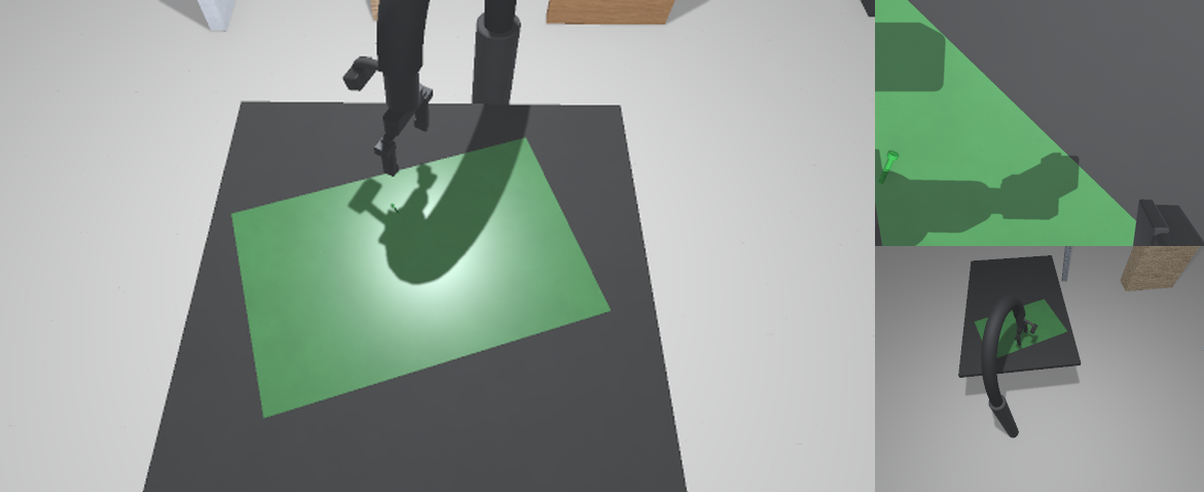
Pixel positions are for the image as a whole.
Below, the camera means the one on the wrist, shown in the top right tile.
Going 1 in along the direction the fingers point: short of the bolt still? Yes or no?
yes
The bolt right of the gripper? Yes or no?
no
